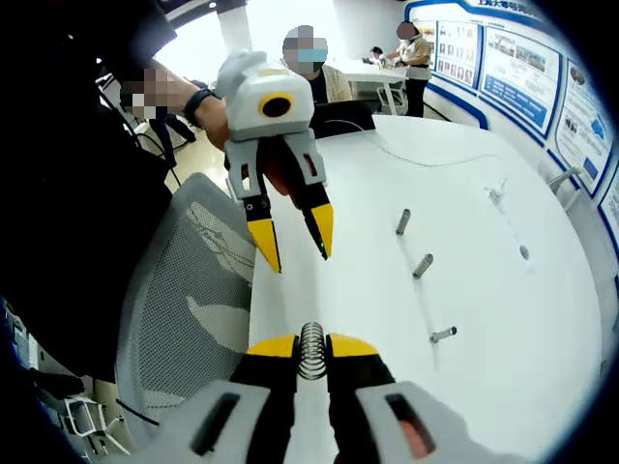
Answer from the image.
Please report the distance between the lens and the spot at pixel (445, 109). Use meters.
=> The camera is 2.276 meters from the spot at pixel (445, 109).
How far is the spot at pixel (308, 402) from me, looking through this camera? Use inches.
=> Approximately 8.1 inches.
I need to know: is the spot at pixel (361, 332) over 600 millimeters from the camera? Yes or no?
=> No
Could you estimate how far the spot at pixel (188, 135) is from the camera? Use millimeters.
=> Depth: 2265 millimeters.
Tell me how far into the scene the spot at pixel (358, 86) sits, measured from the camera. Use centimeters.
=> It's about 194.3 centimeters away.
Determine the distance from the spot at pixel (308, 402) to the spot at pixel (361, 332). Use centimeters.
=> Around 12.5 centimeters, point to point.
